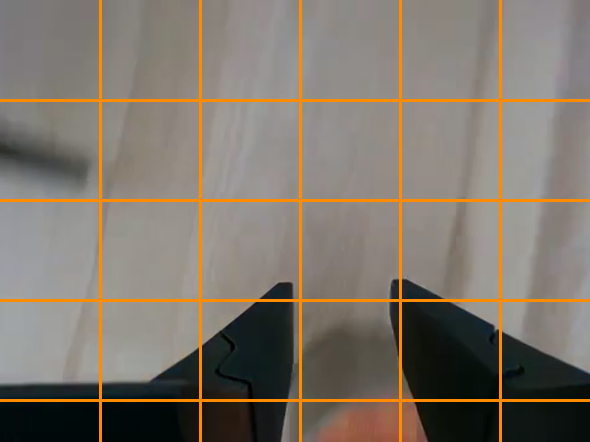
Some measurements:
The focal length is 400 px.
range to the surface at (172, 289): 219 mm
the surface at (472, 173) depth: 225 mm
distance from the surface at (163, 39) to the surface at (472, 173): 190 mm
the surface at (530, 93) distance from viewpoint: 228 mm
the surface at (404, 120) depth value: 225 mm
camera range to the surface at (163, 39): 224 mm
